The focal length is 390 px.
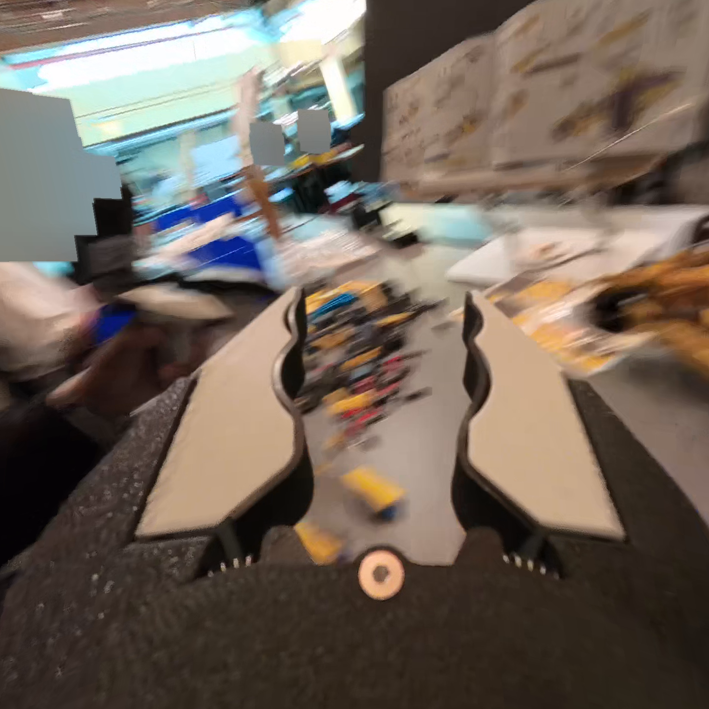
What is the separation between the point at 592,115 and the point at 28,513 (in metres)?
0.574

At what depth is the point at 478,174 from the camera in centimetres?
38.6

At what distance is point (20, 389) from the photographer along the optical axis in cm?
85.2

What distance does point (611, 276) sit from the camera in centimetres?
26.2

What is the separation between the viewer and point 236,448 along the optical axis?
78mm

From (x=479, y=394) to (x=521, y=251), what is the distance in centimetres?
48.2

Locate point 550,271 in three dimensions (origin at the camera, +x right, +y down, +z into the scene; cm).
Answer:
(24.5, -10.5, 44.8)

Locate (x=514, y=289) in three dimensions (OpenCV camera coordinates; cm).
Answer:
(19.6, -8.0, 44.4)

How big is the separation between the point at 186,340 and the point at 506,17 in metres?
0.408

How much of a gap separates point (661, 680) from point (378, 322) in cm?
42.7

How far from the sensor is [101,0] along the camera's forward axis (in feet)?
15.252

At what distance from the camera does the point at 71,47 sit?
183.76 inches

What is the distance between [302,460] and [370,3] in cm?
65.7

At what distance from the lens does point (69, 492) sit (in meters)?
0.377

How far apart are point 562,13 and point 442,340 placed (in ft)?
0.993

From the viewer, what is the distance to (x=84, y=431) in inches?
14.32

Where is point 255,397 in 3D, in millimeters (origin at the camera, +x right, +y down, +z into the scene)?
(-21, 9, 89)

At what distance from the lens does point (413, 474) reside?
284 millimetres
